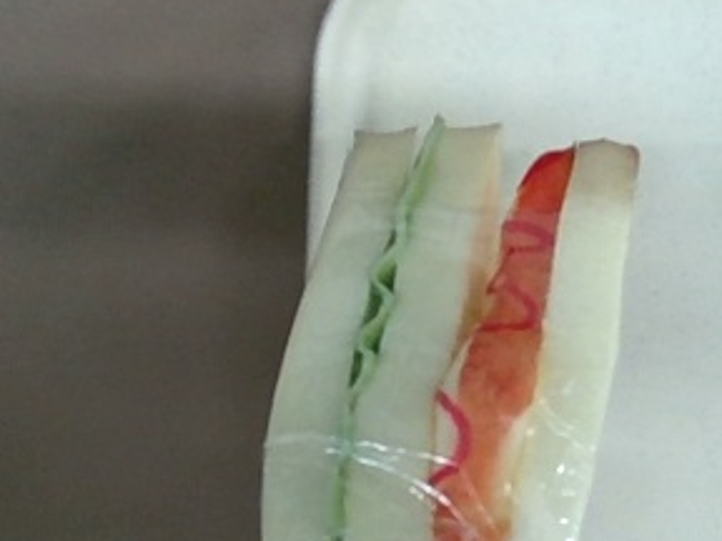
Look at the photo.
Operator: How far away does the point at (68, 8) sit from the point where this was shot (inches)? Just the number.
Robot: 9.2
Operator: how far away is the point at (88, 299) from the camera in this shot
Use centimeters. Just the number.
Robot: 24.8
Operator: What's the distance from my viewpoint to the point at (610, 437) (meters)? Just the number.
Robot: 0.232
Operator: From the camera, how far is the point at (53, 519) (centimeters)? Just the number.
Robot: 26.3
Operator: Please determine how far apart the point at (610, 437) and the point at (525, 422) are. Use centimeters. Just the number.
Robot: 10.5
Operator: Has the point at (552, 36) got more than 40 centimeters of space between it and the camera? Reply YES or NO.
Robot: NO
